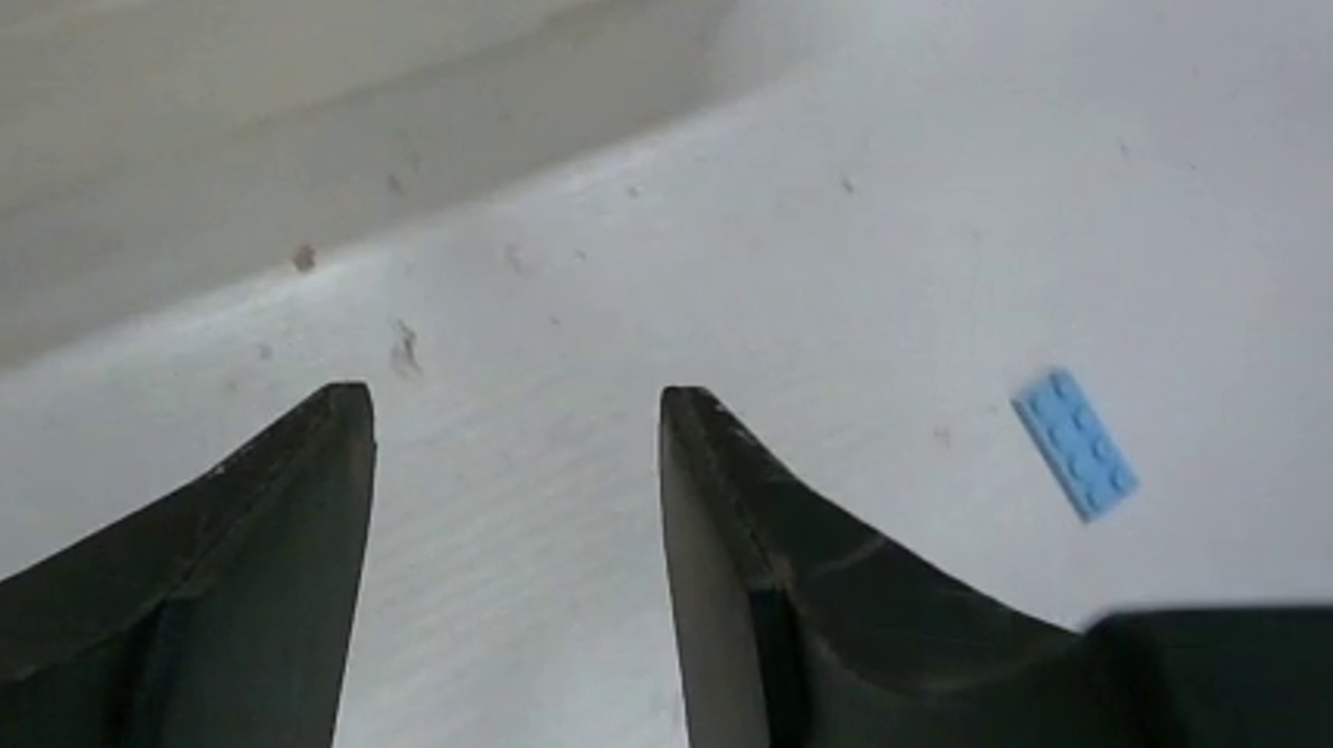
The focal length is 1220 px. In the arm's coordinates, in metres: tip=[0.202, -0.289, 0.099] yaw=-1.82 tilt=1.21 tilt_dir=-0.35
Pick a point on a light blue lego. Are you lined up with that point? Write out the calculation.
Light blue lego: at (1054, 409)
Going straight down, the gripper lands at: (427, 506)
Offset right in the image: about 0.141 m
Offset up in the image: about 0.026 m
Image right, in the arm's axes = (cos(yaw), sin(yaw)) = (cos(-1.82), sin(-1.82)) = (-0.247, -0.969)
Image up, in the arm's axes = (-sin(yaw), cos(yaw)) = (0.969, -0.247)
Move = offset right * image right + offset up * image up = 0.141 * (-0.247, -0.969) + 0.026 * (0.969, -0.247) = (-0.010, -0.143) m
New position = tip + move = (0.202, -0.289) + (-0.010, -0.143) = (0.192, -0.432) m
Distance to move = sqrt((-0.010)^2 + (-0.143)^2) = 0.143 m
Lined up (within 0.02 m)? 0.143 >= 0.02, so no
